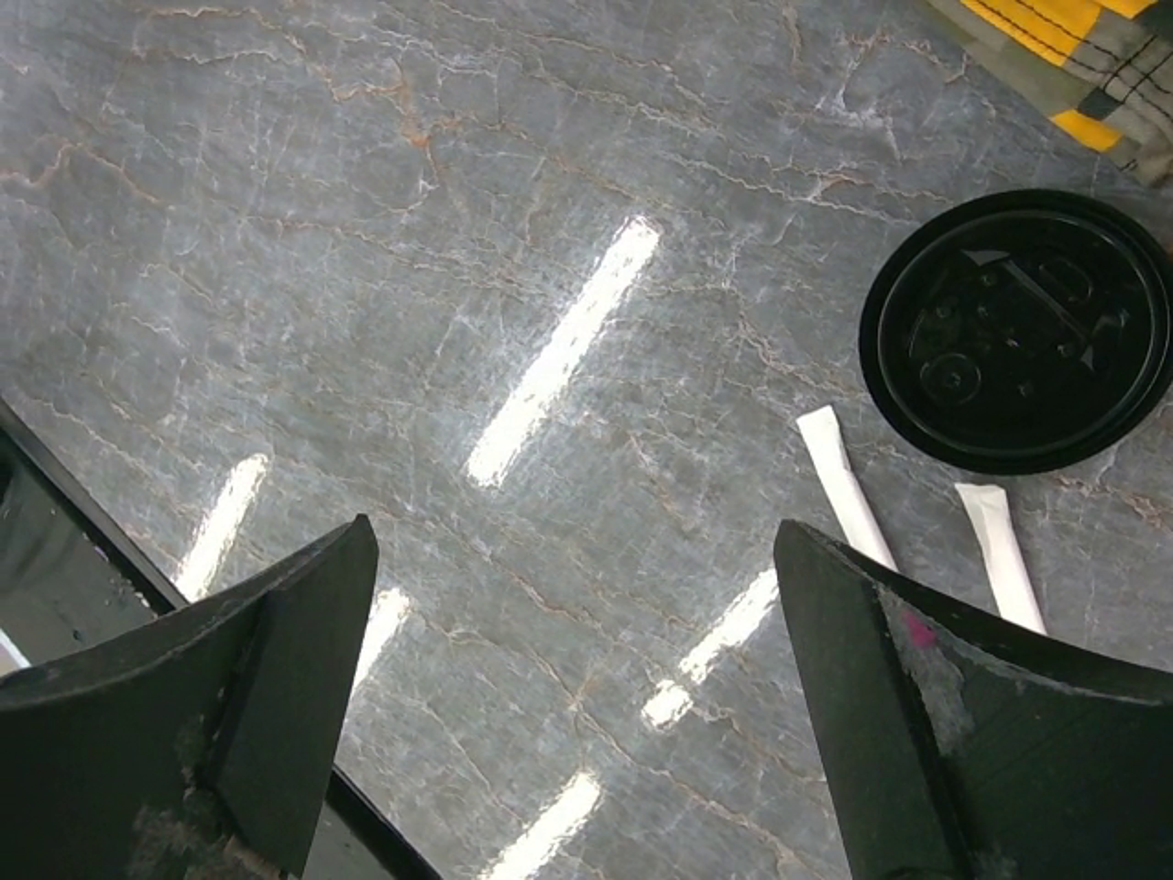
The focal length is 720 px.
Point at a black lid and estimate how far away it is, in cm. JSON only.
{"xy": [1016, 325], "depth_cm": 23.9}
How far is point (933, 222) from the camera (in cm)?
23.2
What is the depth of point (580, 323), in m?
0.305
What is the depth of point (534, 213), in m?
0.305
